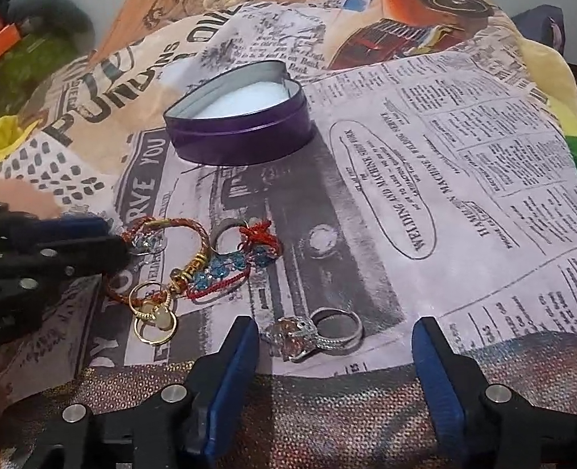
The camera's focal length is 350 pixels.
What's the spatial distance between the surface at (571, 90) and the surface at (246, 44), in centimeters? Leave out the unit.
42.6

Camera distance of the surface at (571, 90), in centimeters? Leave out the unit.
33.2

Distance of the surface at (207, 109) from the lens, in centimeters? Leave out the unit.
24.7

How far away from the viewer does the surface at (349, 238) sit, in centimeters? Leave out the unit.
15.5

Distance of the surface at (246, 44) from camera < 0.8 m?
Yes.

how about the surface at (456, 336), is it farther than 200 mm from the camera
No.

